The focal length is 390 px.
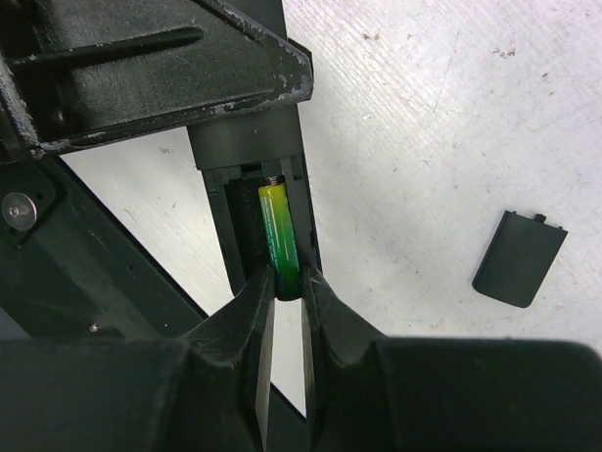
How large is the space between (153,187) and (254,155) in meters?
0.177

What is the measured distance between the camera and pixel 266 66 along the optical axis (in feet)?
0.376

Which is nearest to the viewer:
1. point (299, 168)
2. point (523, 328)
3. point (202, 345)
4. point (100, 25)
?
point (202, 345)

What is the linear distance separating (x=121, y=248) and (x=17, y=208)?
0.088 m

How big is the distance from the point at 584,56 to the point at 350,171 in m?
0.148

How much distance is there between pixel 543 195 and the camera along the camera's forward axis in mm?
240

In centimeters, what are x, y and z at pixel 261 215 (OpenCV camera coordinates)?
(-1.5, -0.4, 14.5)

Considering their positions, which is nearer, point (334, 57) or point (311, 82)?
point (311, 82)

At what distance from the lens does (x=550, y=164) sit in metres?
0.236

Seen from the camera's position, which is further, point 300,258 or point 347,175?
point 347,175

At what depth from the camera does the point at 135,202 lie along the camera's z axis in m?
0.285

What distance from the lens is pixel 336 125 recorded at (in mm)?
251

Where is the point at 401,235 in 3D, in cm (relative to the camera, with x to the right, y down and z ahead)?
(6.7, 0.7, 25.9)

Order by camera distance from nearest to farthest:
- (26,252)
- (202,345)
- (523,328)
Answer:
(202,345)
(523,328)
(26,252)

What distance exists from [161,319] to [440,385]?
0.987 feet

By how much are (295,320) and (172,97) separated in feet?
0.669

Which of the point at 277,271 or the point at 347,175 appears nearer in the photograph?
the point at 277,271

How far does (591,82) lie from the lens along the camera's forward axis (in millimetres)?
224

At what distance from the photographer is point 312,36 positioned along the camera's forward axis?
242mm

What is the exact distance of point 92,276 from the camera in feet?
0.990

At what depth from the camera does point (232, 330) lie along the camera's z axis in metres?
0.084

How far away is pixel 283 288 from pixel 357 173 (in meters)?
0.132

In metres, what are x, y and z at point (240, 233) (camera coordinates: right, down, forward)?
(-0.023, 0.003, 0.146)
